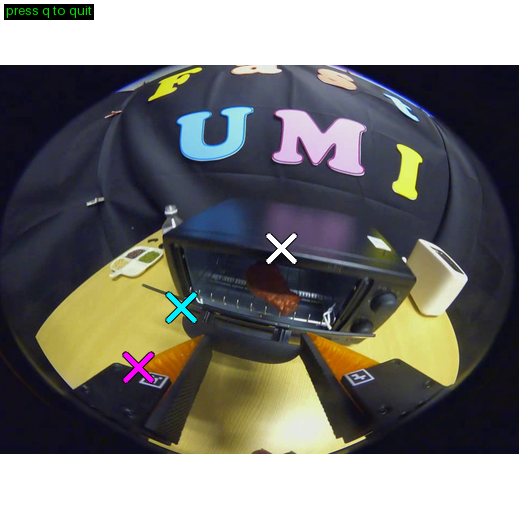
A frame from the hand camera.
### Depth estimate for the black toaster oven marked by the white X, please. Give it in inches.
7.0 inches from the camera.

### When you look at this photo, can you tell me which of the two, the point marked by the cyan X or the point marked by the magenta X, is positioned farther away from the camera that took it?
That would be the point marked by the cyan X.

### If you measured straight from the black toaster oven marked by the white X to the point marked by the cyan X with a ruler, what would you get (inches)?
I get 9.9 inches.

